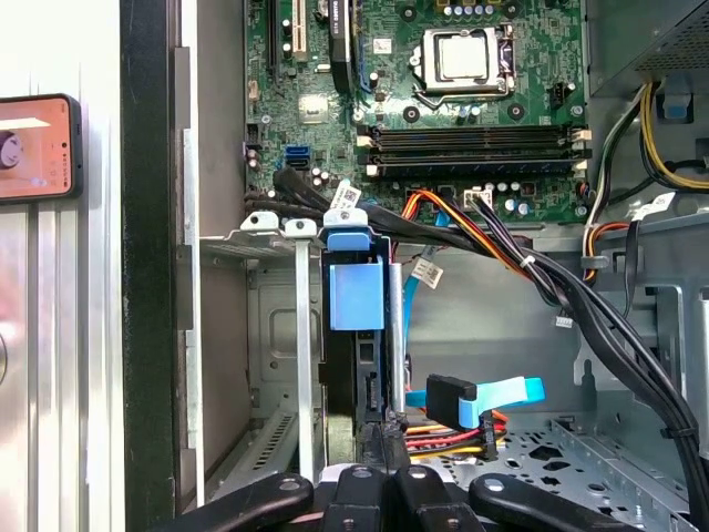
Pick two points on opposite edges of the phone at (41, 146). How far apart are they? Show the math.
Physical size ~ 7.8 cm
Endpoints: (41, 95), (41, 200)
Size in the image = 200 - 95 = 105 px
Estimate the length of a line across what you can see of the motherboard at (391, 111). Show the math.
Physical size ~ 24.2 cm
Endpoints: (247, 111), (585, 111)
Size in the image = 585 - 247 = 338 px
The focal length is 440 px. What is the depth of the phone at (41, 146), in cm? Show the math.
Depth = focal length * physical size / size in the image = 440 * 7.8 / 105 = 32.7 cm
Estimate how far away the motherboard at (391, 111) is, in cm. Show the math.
Depth = focal length * physical size / size in the image = 440 * 24.2 / 338 = 31.5 cm
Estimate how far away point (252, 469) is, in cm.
21.8
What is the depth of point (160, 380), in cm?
15.7
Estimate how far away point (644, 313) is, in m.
0.312
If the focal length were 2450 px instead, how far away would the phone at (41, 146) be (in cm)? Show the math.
Depth = focal length * physical size / size in the image = 2450 * 7.8 / 105 = 182.0 cm
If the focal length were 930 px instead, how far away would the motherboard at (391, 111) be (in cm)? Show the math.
Depth = focal length * physical size / size in the image = 930 * 24.2 / 338 = 66.6 cm
